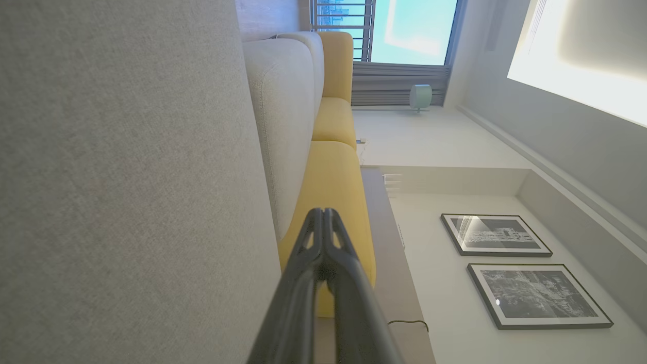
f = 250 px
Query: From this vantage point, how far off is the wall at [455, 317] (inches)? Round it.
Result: 49
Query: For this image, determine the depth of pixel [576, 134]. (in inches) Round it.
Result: 75
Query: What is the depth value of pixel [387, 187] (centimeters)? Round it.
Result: 220
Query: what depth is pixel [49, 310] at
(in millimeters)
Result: 109
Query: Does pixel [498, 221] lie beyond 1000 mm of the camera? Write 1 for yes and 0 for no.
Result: 1
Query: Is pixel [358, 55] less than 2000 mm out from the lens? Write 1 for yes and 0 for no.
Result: 0
